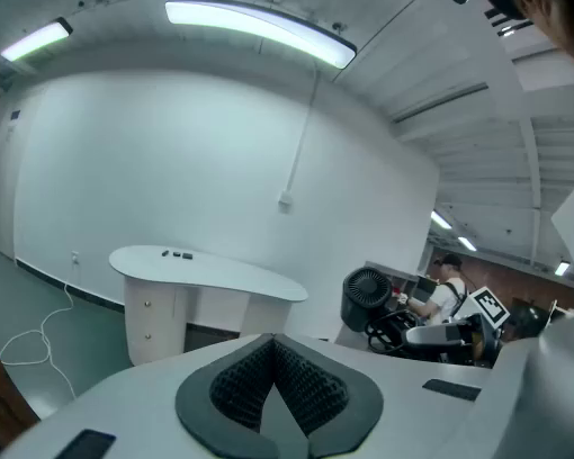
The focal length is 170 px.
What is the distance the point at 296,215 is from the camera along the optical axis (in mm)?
1411

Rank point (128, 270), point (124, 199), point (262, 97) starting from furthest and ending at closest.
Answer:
point (262, 97)
point (124, 199)
point (128, 270)

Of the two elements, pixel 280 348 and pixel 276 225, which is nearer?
pixel 280 348

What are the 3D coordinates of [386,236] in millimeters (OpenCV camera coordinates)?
(1076, 58, 1732)

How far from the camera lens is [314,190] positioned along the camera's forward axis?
143.9 cm

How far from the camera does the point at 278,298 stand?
865 mm

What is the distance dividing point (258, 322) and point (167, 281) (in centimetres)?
64.7

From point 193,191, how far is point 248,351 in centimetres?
132.7

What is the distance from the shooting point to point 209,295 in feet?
4.028

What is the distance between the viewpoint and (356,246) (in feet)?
5.313

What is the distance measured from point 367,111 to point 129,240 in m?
2.490

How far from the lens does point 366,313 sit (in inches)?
8.64

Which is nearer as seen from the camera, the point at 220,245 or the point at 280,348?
the point at 280,348

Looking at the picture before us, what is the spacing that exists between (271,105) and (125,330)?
87.24 inches

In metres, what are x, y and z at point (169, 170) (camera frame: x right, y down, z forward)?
(-0.869, -0.474, 1.090)

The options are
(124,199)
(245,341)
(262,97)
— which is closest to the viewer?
(245,341)

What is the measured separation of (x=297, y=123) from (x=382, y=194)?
106.3cm

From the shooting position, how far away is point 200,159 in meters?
1.156

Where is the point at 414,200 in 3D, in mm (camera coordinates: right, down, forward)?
(1529, -375, 1833)

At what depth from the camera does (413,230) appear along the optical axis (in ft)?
6.124

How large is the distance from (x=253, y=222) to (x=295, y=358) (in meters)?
1.271

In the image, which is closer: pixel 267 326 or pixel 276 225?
pixel 267 326

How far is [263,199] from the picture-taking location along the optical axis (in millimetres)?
1323
